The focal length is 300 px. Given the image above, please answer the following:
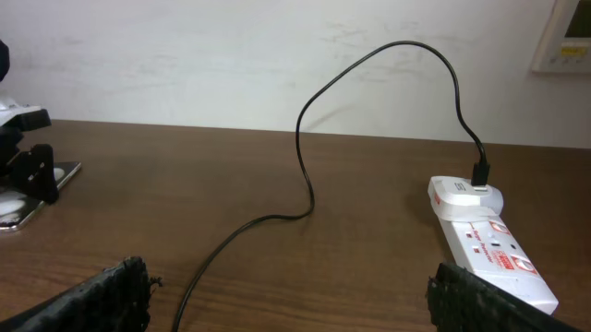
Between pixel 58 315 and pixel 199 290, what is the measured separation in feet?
0.826

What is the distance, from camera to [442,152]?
0.562 m

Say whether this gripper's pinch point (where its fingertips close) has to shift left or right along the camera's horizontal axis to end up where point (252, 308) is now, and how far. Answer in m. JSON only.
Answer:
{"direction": "left", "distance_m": 0.037}

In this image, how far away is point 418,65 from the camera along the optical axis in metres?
0.559

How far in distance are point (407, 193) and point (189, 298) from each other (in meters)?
0.323

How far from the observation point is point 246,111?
640 millimetres

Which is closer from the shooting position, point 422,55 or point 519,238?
point 519,238

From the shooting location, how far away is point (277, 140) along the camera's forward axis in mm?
603

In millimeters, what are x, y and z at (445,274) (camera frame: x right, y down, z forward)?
(45, 33, 88)

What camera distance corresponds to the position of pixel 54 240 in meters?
0.350

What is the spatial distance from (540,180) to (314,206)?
0.375m

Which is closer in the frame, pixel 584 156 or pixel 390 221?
pixel 390 221

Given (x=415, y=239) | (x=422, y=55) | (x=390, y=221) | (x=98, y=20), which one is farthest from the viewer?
(x=98, y=20)

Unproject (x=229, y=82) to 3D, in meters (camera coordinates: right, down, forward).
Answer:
(-0.130, -0.170, 0.616)

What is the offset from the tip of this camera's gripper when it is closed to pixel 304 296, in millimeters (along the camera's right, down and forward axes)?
(11, 91, 192)

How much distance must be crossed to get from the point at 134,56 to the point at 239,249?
50.0 cm

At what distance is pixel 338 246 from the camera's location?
345 mm

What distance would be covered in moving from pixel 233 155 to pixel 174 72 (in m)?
0.235

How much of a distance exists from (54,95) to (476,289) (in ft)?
2.853

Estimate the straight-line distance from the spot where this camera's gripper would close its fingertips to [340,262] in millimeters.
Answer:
245

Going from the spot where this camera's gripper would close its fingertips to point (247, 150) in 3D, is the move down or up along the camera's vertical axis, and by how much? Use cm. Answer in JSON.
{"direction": "up", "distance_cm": 6.2}

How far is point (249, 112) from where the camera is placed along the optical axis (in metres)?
0.641

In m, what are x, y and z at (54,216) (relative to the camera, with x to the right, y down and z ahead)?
(-0.314, 0.067, 0.390)

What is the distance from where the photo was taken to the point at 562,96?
548 mm

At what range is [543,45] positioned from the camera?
0.510 metres

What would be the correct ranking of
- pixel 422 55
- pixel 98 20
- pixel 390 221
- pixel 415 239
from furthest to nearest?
pixel 98 20 > pixel 422 55 > pixel 390 221 > pixel 415 239

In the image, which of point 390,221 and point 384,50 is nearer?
point 390,221
